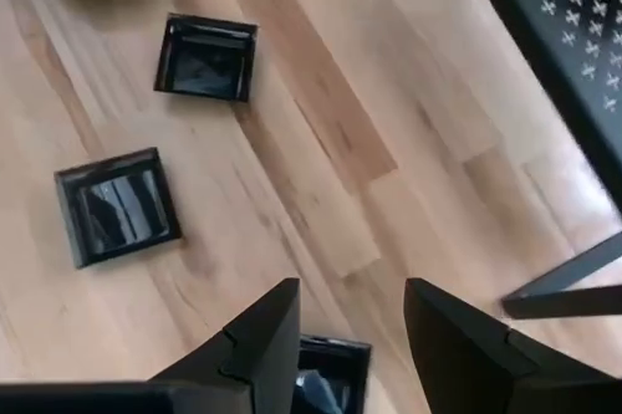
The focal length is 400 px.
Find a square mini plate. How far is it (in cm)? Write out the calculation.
Position in the image: (117, 209)
Edges: (64, 221), (168, 190)
Size in pixels = √((168 − 64)² + (221 − 190)²) = 109 px
Actual size ≈ 6.3 cm
Distance = focal length × actual size ÷ size in pixels = 400 × 6.3 ÷ 109 = 23.1 cm
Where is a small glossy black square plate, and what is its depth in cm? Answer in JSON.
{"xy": [327, 409], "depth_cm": 23.7}
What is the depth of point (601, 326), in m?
0.284
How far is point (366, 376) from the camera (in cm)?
24.5
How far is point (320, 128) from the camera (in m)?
0.288
